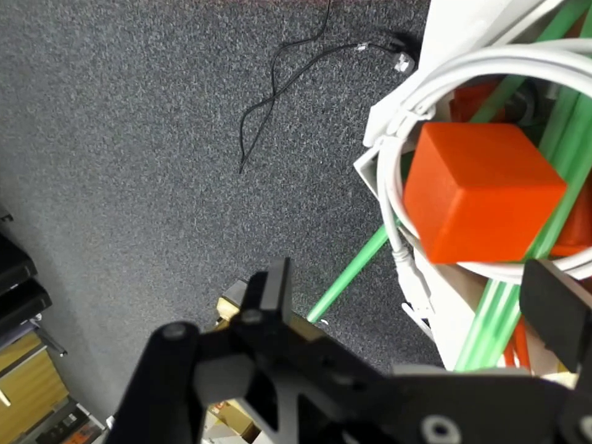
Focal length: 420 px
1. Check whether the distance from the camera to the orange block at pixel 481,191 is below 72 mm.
No.
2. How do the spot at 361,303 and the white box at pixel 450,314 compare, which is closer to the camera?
That would be the white box at pixel 450,314.
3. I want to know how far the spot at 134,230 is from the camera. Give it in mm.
2420 mm from the camera.
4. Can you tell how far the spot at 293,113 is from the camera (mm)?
Maybe 1331 mm.
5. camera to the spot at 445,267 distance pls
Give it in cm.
26.4 cm from the camera.
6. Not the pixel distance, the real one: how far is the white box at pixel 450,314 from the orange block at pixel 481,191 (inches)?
Estimated: 5.2 in.
